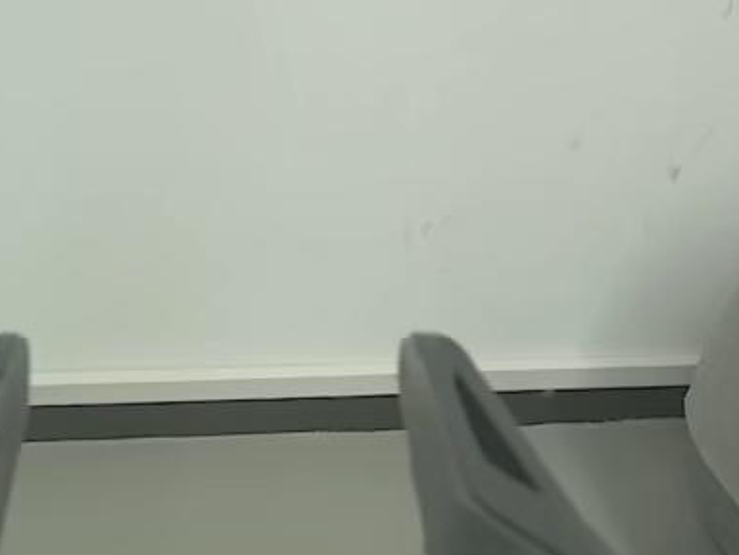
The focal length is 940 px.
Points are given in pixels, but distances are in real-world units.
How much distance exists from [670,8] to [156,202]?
391 mm

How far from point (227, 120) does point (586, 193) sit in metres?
0.293

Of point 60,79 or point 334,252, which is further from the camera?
point 334,252

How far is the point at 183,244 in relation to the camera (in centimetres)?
69.7

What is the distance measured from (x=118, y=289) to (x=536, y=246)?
13.28 inches

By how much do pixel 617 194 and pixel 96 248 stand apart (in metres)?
0.410

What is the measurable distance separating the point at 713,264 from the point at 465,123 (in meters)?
0.273

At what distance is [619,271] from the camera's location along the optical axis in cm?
81.6

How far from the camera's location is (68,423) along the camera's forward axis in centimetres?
75.2

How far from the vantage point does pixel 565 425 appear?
2.895 feet

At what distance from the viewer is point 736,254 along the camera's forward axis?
2.752 feet

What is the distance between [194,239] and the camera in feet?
2.283

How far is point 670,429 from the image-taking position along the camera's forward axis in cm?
89.5

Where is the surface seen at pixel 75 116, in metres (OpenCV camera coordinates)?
(-0.201, -0.113, 0.624)

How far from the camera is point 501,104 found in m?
0.709

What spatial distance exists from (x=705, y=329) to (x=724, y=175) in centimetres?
15.1

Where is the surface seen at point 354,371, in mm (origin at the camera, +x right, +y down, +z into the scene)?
(-12, 80, 795)

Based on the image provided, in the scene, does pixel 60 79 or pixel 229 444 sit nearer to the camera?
pixel 60 79

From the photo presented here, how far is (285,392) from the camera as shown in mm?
780

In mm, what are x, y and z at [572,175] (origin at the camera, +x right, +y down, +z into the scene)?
(155, -78, 756)
